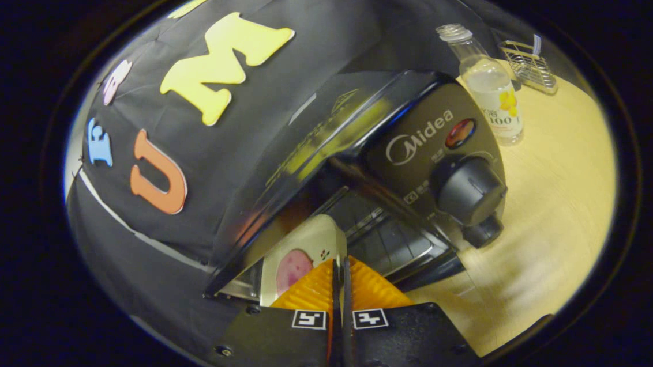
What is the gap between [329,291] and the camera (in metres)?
0.091

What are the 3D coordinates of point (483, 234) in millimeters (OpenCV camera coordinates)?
(121, 45, 100)

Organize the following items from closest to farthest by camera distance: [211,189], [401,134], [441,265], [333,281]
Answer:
[401,134], [333,281], [441,265], [211,189]

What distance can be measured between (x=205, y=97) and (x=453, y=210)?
55.7cm

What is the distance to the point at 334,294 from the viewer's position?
87 millimetres

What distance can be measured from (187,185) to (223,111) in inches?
11.14

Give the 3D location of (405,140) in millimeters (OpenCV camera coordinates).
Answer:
(29, -18, 62)

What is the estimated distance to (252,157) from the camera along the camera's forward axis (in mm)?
473

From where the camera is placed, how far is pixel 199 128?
0.402 m

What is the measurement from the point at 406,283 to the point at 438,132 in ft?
0.625

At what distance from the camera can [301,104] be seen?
16.33 inches

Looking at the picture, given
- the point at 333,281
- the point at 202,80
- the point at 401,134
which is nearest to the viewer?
the point at 401,134

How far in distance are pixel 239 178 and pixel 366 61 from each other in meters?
0.487

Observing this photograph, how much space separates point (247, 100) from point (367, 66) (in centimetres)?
31.0

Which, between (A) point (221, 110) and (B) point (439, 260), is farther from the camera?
(A) point (221, 110)

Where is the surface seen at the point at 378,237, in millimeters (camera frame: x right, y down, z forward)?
(64, 77, 216)

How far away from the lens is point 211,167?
1.494 ft

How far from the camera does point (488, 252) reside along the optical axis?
0.130m

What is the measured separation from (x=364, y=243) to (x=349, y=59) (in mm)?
451

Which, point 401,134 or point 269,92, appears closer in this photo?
point 401,134

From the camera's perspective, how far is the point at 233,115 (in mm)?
407

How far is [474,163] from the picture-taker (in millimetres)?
68

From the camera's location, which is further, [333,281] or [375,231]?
[375,231]
